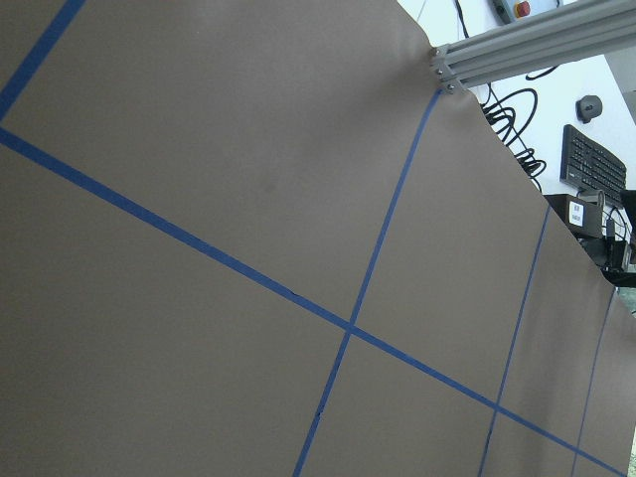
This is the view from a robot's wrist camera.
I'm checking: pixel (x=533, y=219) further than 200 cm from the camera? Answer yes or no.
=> No
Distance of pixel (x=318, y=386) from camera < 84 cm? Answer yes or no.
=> Yes
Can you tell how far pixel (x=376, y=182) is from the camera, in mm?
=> 575 mm
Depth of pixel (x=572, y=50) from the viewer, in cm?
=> 52.7 cm
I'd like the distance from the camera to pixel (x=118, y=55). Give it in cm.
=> 37.5 cm
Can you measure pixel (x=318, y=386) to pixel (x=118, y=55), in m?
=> 0.384 m
